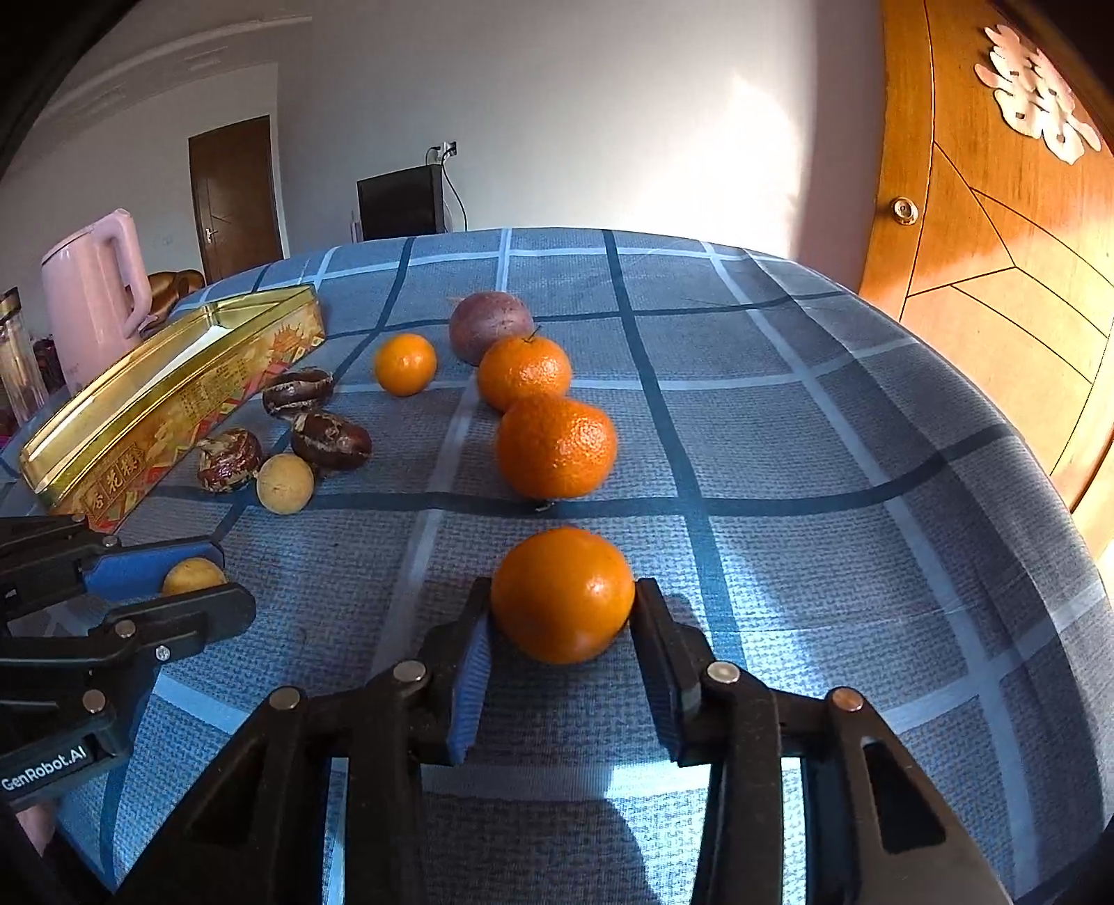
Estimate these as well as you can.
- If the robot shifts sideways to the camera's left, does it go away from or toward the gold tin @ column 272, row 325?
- Toward.
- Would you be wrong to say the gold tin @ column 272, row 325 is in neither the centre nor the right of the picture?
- No.
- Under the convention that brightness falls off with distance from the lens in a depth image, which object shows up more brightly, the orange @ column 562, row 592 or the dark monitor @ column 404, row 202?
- The orange.
